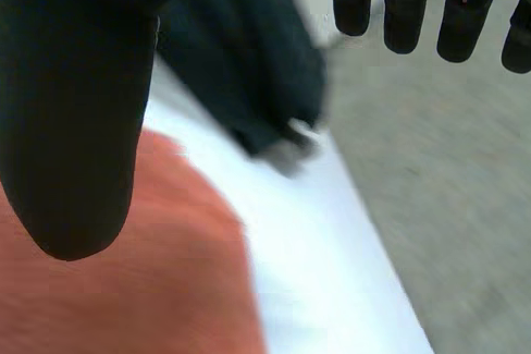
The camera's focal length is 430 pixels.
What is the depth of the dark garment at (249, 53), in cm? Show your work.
True span ≈ 13.8 cm
Edges: (197, 98), (297, 13)
Apparent span = √((297 - 197)² + (98 - 13)²) = 131 px
Distance = focal length × true span / apparent span = 430 × 13.8 / 131 = 45.3 cm
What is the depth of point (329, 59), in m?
0.89
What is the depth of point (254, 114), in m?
0.46
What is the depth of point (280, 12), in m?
0.43
